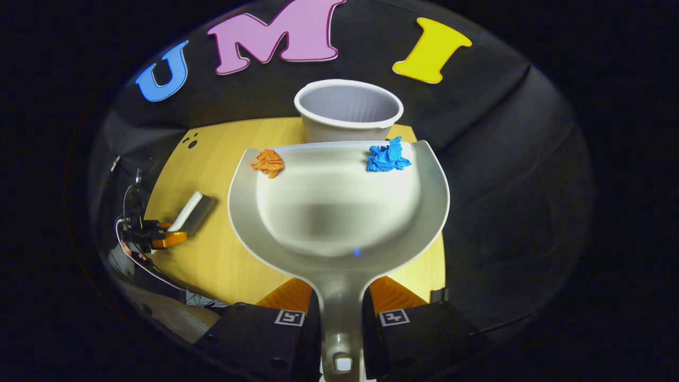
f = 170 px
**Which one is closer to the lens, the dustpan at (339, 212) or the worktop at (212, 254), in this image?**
the dustpan

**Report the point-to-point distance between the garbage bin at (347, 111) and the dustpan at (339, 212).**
41.1 centimeters

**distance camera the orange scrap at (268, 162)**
17.9 centimeters

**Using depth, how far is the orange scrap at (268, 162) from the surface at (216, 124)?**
76.1 centimeters

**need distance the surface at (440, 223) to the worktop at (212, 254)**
53.4 centimeters

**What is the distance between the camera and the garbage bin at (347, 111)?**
44.8 centimeters

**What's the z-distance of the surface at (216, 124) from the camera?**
59.8 centimeters

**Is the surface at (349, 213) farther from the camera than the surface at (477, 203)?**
no

